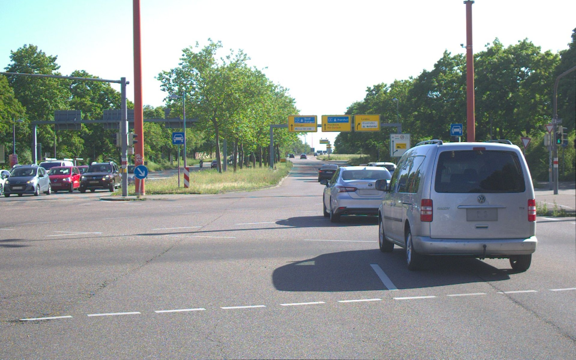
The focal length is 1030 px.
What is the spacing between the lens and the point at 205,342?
9.12 meters

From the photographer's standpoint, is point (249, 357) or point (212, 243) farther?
point (212, 243)

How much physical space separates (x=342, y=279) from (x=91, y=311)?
397 cm

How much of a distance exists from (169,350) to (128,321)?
162cm

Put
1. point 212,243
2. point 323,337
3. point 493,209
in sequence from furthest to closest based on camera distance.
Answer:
point 212,243 > point 493,209 > point 323,337

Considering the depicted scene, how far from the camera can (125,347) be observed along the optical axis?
348 inches

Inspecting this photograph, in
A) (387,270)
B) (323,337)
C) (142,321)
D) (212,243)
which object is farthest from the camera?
(212,243)

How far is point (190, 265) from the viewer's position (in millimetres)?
15524

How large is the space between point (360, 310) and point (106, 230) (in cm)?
1290

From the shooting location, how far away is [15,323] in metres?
10.2

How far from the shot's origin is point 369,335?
954 cm

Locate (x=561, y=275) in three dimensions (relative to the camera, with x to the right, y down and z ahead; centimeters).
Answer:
(380, 136, 1416)

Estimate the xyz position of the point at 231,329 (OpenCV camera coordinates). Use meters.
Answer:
(-0.52, 1.45, 9.82)

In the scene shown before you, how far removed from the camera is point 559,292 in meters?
12.5

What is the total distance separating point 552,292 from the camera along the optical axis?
12412 mm

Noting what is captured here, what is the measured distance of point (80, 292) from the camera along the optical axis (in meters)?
12.3

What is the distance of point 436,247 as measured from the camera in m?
13.4

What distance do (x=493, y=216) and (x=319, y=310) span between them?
3.62m

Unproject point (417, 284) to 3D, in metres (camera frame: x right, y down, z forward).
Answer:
(1.71, 1.39, 13.34)

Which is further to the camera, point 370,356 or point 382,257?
point 382,257

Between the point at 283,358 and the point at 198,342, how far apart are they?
41.8 inches

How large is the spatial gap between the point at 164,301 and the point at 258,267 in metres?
3.66

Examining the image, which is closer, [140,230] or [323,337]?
[323,337]
